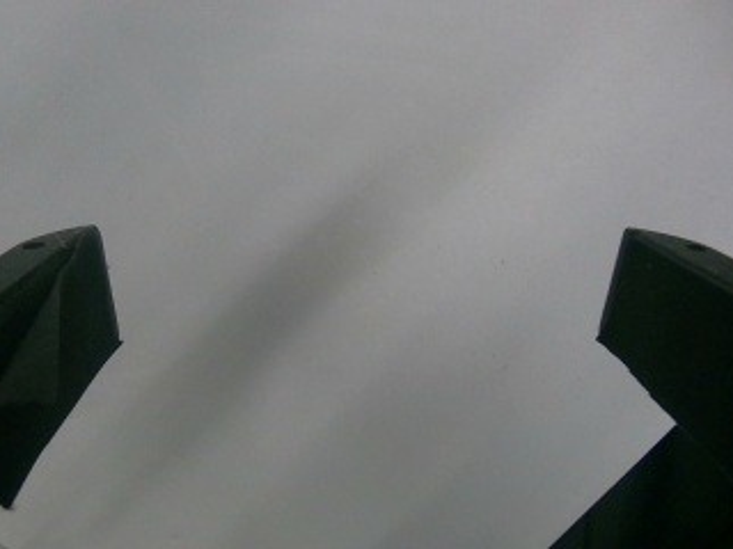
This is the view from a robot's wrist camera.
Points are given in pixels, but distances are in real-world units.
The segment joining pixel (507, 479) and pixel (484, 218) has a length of 10.1 cm.
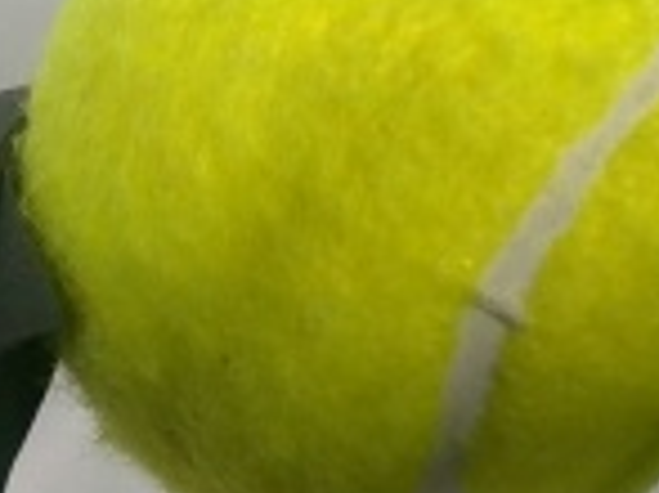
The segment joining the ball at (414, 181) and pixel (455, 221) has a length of 0.4 cm.
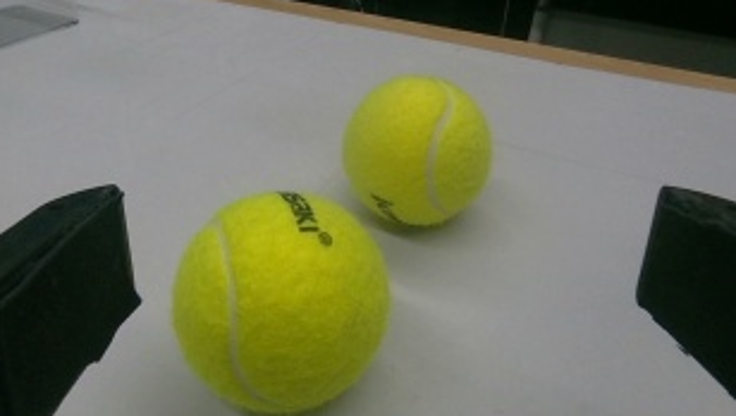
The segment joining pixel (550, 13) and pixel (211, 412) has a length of 154.5 cm.
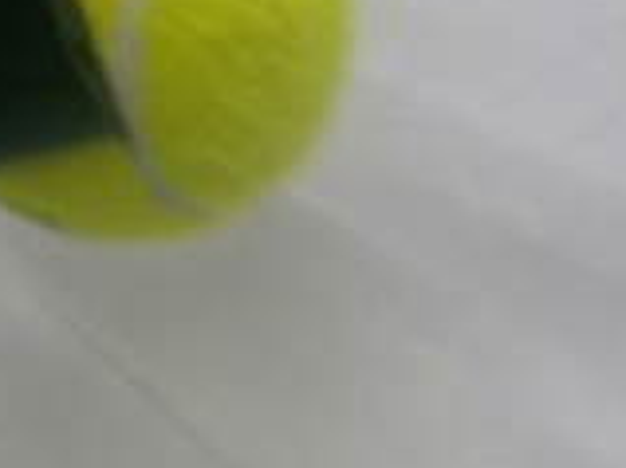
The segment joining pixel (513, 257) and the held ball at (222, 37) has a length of 13.0 cm.
